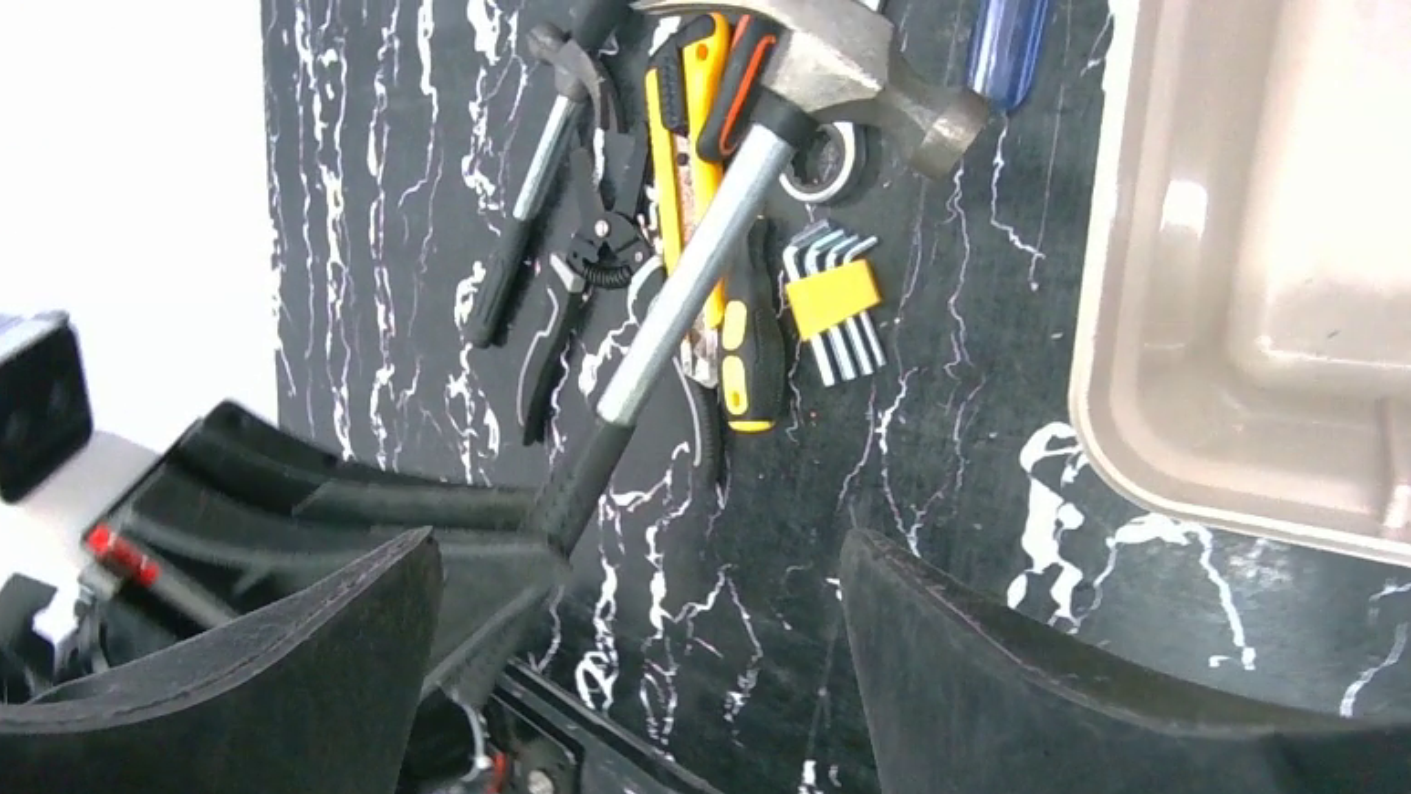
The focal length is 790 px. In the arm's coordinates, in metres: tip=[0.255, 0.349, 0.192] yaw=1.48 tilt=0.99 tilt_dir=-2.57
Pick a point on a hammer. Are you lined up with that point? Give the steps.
Hammer: at (838, 77)
Where the gripper would land if it went straight down: (976, 444)
Error right in the picture ≈ 0.008 m (as if seen from straight overhead; perspective puts the point's pixel left of the landing spot)
Error up in the picture ≈ 0.094 m
Picture right, in the arm's axes = (cos(yaw), sin(yaw)) = (cos(1.48), sin(1.48)) = (0.091, 0.996)
Picture up, in the arm's axes = (-sin(yaw), cos(yaw)) = (-0.996, 0.091)
Move = error right × picture right + error up × picture up = 0.008 × (0.091, 0.996) + 0.094 × (-0.996, 0.091) = (-0.093, 0.017) m
New position = tip + move = (0.255, 0.349) + (-0.093, 0.017) = (0.162, 0.366) m
Distance to move = √((-0.093)² + 0.017²) = 0.095 m
Lined up (within 0.02 m)? 0.095 ≥ 0.02, so no
